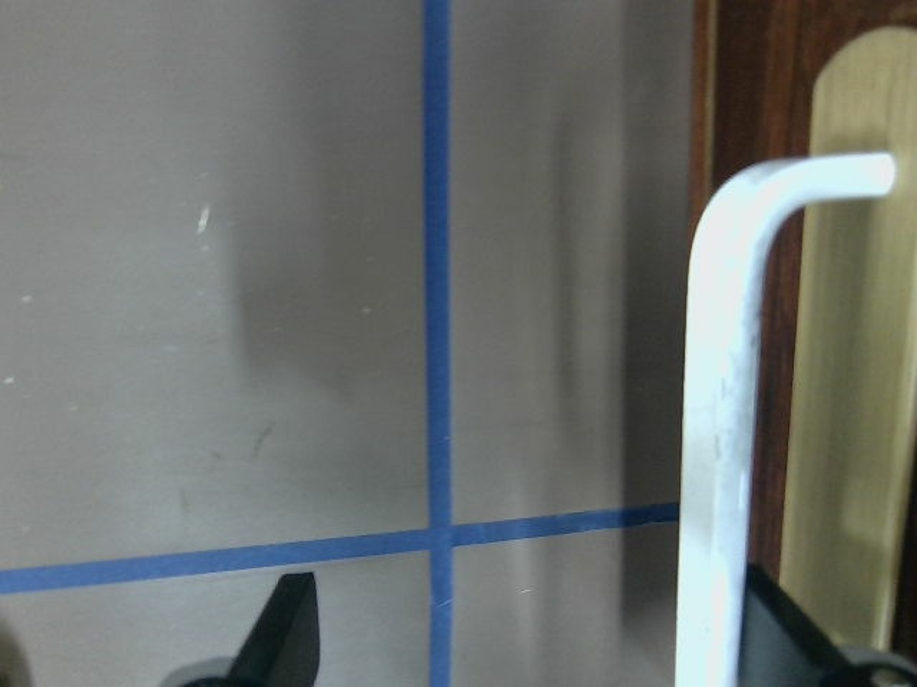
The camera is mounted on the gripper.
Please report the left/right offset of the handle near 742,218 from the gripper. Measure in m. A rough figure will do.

right: 0.04 m

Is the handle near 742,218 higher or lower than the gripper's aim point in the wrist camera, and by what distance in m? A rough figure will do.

up: 0.09 m

